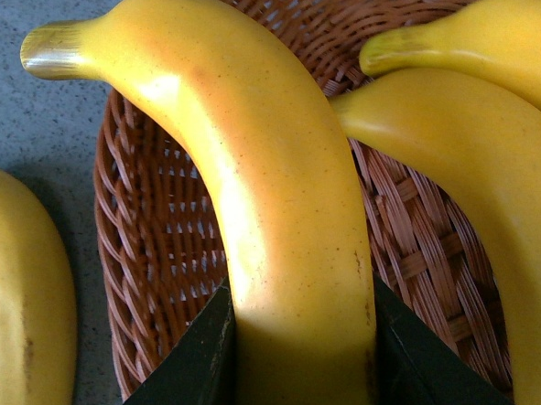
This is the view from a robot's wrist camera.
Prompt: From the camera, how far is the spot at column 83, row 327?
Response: 19.4 cm

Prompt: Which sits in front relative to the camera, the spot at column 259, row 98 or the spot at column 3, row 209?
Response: The spot at column 259, row 98

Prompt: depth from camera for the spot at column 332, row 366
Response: 7.1 cm

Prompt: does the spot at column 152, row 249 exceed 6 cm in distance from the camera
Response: Yes

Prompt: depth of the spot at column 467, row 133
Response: 11.5 cm

